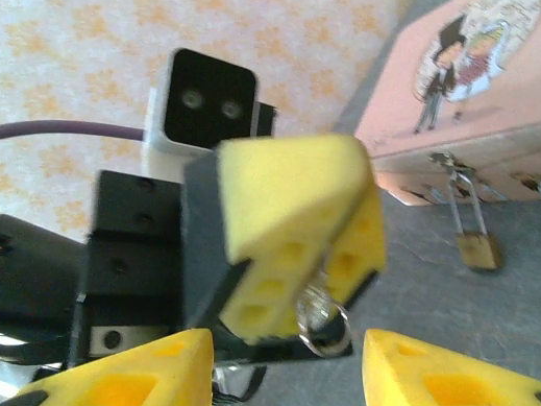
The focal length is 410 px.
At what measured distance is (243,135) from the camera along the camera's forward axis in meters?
0.184

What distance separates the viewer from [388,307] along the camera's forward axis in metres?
0.372

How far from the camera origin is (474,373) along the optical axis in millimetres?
69

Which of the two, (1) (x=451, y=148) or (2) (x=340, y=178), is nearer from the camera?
(2) (x=340, y=178)

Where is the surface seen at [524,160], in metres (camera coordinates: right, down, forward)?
(0.163, -0.027, 0.252)

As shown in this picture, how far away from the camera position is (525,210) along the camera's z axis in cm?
29.7

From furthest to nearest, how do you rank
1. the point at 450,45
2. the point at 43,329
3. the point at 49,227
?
the point at 49,227 > the point at 450,45 > the point at 43,329

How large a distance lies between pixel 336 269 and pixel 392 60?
36.3cm

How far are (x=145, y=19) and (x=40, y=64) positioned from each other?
0.566 feet

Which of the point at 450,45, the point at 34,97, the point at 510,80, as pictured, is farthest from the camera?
the point at 34,97

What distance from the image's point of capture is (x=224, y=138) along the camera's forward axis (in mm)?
180

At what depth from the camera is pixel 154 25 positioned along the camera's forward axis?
650 mm

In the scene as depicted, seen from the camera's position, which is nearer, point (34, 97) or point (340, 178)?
point (340, 178)

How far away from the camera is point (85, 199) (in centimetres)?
68.8

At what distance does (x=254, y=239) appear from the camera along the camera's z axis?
97mm

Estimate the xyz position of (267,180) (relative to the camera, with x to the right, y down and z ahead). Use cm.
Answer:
(-0.1, -0.6, 10.2)

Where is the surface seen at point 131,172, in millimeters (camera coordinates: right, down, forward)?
(-233, -51, 694)

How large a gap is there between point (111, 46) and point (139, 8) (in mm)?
74

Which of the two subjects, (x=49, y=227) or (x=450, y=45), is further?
(x=49, y=227)

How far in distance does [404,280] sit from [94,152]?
20.97 inches

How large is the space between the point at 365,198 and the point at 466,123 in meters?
0.213

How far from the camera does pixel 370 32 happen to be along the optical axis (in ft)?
2.431
